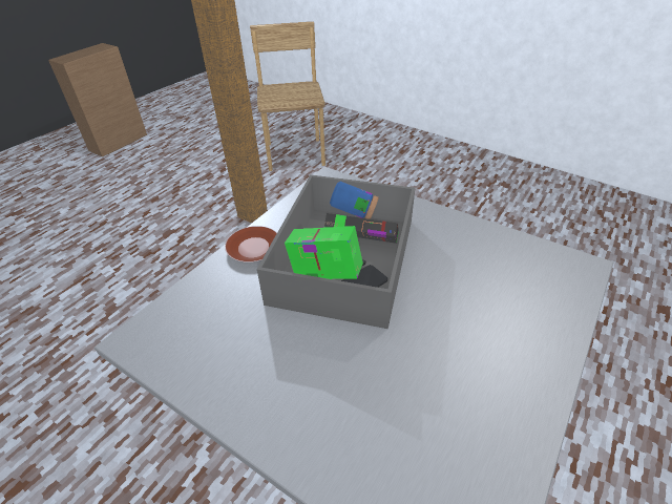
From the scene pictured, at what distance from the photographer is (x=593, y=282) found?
1082mm

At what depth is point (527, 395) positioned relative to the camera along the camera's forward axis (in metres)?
0.862

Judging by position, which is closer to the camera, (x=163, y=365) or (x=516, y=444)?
(x=516, y=444)

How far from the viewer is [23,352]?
2007mm

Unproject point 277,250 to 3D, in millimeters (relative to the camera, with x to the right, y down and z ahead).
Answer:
(-141, -4, 1063)

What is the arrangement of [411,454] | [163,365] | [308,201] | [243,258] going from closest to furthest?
[411,454]
[163,365]
[243,258]
[308,201]

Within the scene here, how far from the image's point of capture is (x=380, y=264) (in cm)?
114.5

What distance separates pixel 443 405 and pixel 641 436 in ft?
4.269

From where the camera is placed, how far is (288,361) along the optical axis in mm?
932

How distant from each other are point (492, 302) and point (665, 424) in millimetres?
1227

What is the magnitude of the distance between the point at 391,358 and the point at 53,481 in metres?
1.439

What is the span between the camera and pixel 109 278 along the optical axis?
2351mm

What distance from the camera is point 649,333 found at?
2.007 metres

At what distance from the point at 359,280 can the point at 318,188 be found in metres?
0.332

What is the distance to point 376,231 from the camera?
113.3 cm

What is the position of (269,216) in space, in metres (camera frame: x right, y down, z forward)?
(-0.199, -0.105, 1.313)

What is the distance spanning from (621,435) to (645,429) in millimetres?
102

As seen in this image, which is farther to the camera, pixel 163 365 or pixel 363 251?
pixel 363 251

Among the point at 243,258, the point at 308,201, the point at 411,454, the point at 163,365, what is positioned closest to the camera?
the point at 411,454

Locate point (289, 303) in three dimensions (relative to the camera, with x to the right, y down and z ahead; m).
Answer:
(-0.109, 0.121, 1.023)

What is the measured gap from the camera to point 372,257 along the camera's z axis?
3.819 feet

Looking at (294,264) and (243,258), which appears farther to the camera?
(243,258)

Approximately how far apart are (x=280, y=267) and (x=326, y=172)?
503 millimetres
